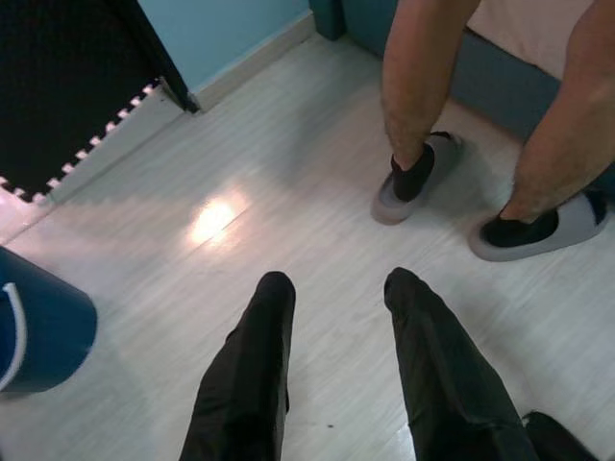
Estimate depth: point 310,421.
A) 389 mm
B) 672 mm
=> B
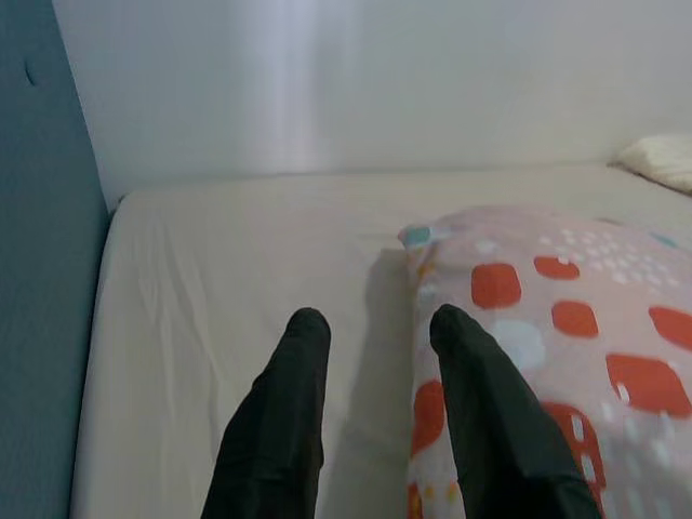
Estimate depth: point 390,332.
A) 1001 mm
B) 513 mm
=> B
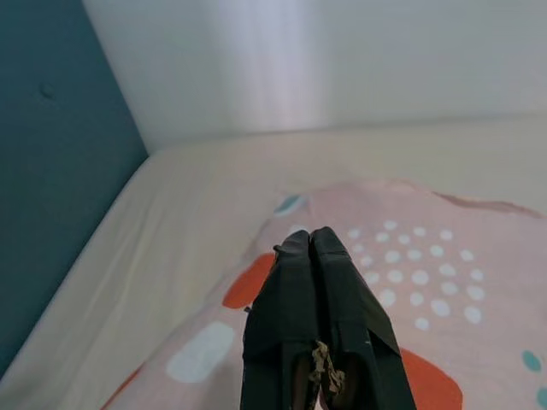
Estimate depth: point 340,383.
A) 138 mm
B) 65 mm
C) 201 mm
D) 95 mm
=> B
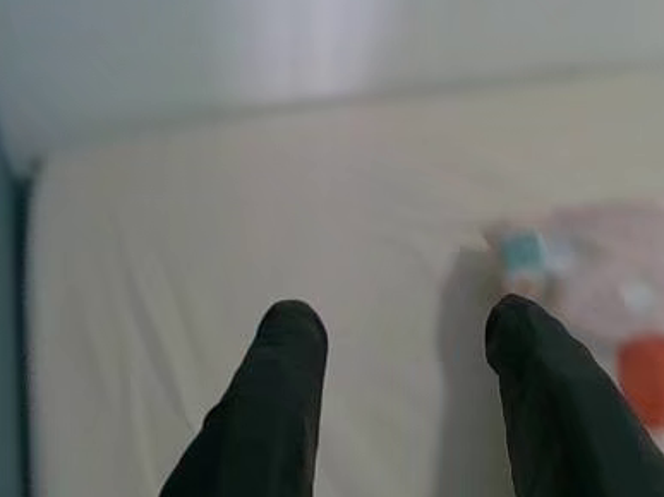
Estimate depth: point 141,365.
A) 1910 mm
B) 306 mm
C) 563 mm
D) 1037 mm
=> C
